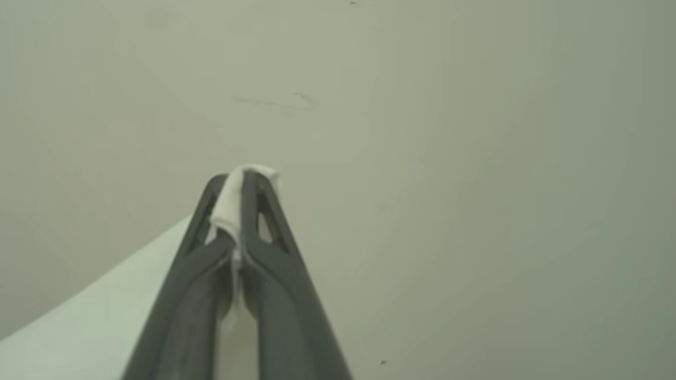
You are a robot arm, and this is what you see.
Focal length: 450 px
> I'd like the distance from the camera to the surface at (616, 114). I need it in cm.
55.7 cm.
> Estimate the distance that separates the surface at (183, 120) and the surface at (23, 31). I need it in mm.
207 mm.
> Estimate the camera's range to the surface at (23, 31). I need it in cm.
43.3 cm.
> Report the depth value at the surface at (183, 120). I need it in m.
0.480 m.
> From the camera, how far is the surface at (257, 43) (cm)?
47.9 cm.
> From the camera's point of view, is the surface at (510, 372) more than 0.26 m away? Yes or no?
Yes.
